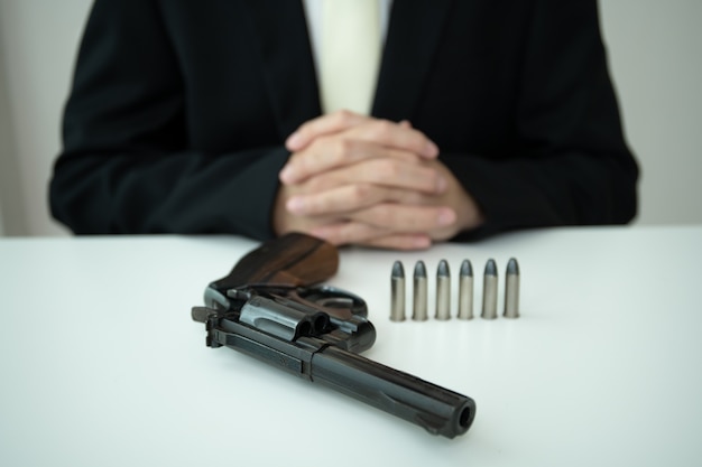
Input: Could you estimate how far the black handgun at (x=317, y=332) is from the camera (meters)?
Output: 0.524
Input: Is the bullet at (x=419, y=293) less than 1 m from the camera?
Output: Yes
